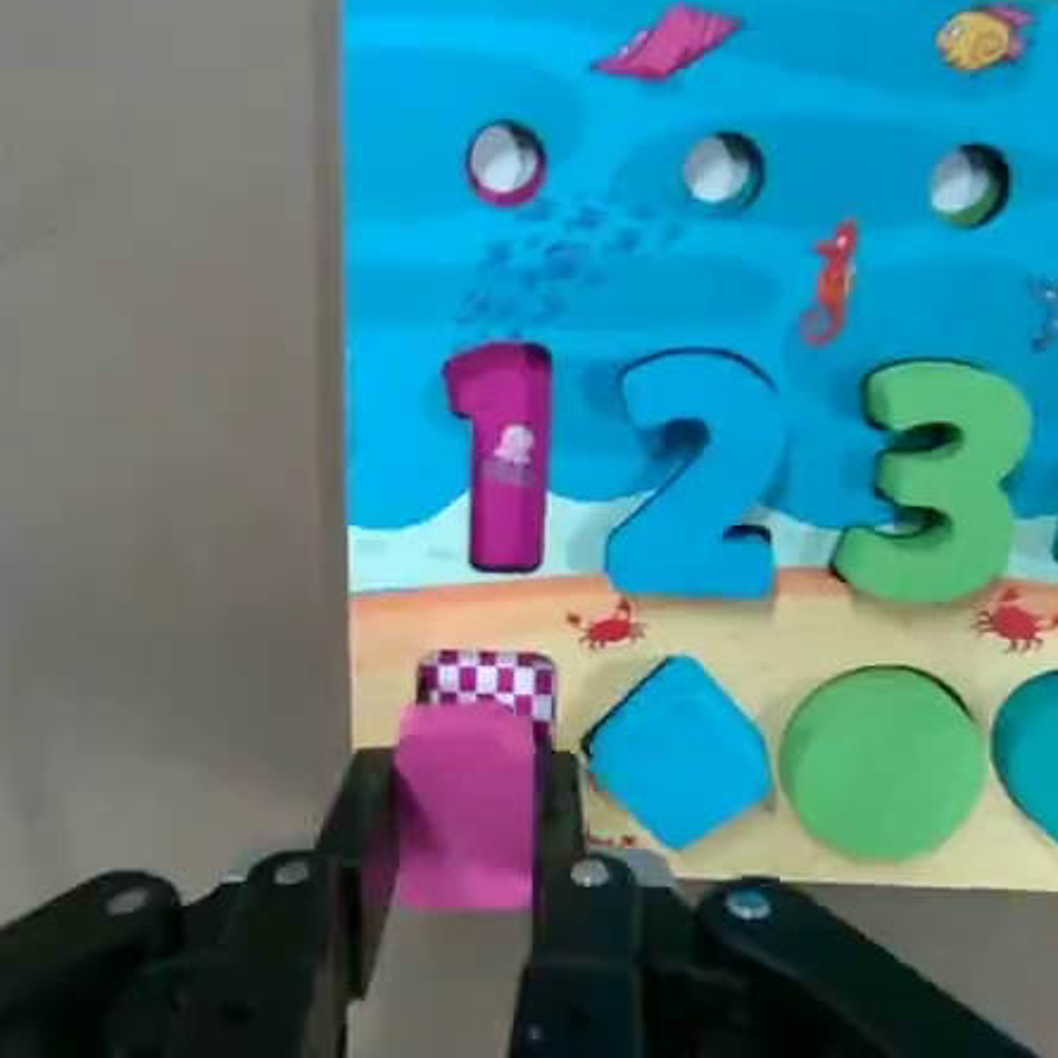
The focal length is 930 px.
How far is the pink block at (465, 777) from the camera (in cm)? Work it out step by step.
Real span ≈ 3.4 cm
Edges: (465, 704), (465, 909)
Apparent span = 909 - 704 = 205 px
Distance from the camera = focal length * real span / apparent span = 930 * 3.4 / 205 = 15.4 cm
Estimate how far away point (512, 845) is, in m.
0.153
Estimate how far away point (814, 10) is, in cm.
13.5
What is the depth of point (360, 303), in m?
0.147
